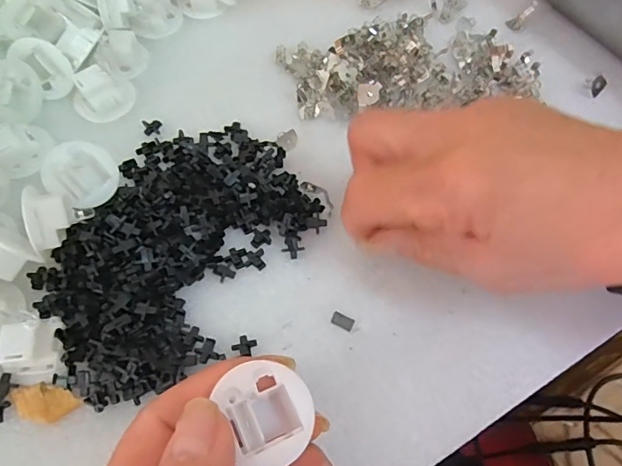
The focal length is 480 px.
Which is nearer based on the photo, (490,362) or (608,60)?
(490,362)

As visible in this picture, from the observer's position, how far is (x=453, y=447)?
0.641 feet

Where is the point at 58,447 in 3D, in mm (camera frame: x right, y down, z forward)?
(-101, 85, 190)

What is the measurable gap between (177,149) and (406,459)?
7.22 inches

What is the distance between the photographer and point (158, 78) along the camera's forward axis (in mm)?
278

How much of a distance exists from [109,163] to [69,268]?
0.178 feet

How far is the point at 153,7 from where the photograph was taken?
0.285m

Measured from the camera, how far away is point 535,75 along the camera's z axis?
281 millimetres

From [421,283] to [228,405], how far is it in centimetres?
11.4

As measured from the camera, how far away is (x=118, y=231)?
218 millimetres

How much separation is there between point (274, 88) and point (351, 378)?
168 mm

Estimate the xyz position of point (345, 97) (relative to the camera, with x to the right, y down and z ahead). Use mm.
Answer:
(19, -76, 266)

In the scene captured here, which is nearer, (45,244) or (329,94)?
(45,244)

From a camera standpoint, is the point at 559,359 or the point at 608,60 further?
the point at 608,60

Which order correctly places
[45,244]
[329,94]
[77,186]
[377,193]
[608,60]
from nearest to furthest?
[377,193] → [45,244] → [77,186] → [329,94] → [608,60]

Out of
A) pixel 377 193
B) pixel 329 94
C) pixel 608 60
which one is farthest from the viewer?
pixel 608 60

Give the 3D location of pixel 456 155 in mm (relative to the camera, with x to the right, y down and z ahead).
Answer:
(49, -26, 159)

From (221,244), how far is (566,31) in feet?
0.855

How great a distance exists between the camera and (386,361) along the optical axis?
212 millimetres

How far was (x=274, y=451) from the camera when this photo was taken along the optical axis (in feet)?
0.470

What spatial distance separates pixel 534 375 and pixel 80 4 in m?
0.300

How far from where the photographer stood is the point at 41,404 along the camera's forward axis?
193 mm

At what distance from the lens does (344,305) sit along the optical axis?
0.222 metres
